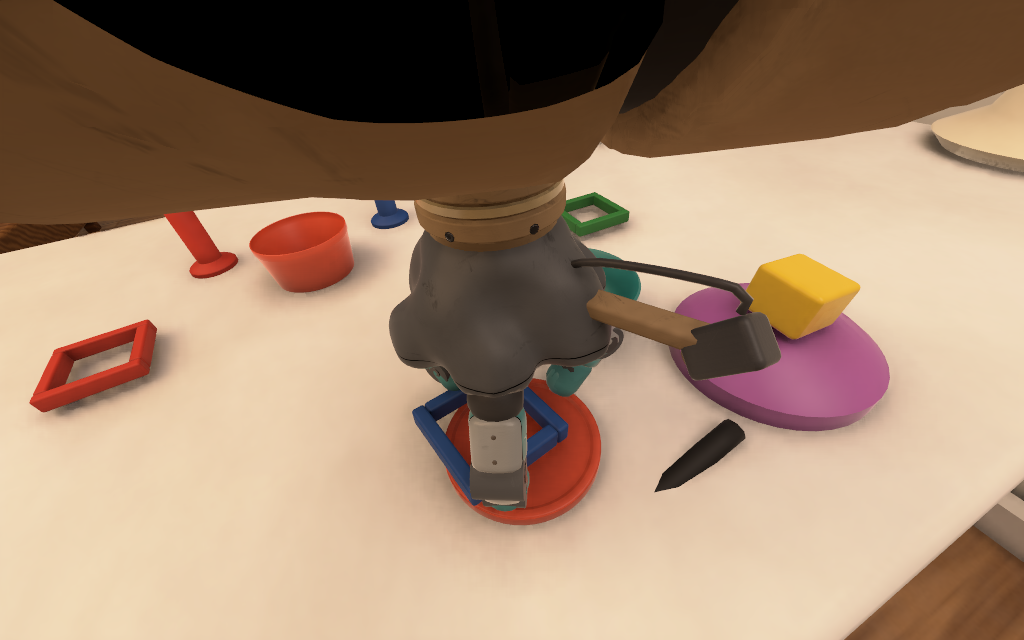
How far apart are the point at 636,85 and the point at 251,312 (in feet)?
1.528

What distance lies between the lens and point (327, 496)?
244mm

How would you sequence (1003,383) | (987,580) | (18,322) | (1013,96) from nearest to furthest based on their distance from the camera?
(1003,383), (18,322), (1013,96), (987,580)

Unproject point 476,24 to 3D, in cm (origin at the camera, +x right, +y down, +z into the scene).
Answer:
(-0.6, -4.8, 6.2)

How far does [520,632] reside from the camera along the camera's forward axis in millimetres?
186

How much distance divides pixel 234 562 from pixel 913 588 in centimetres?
118.9

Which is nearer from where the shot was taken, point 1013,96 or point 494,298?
point 494,298

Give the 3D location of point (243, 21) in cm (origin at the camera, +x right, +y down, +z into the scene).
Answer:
(-4.2, -4.7, 6.1)

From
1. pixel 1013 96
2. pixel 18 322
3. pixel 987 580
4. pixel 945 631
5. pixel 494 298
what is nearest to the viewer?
pixel 494 298

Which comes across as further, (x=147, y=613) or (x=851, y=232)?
(x=851, y=232)

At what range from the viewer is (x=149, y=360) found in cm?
33.9

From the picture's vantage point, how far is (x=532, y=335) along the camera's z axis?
0.151 m

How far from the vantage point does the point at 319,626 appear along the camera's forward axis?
0.194 metres

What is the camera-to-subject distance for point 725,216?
480mm

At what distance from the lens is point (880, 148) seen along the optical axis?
61.0 cm

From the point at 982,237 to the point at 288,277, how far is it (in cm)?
73.0

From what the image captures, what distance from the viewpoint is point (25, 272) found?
1.652ft

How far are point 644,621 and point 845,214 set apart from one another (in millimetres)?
514

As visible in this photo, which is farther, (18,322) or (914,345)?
(18,322)

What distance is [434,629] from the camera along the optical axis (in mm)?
189

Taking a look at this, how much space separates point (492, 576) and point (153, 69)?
240 millimetres

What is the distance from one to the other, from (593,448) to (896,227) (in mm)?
462

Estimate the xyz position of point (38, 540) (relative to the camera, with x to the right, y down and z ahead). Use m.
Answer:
(-0.291, 0.135, 0.237)
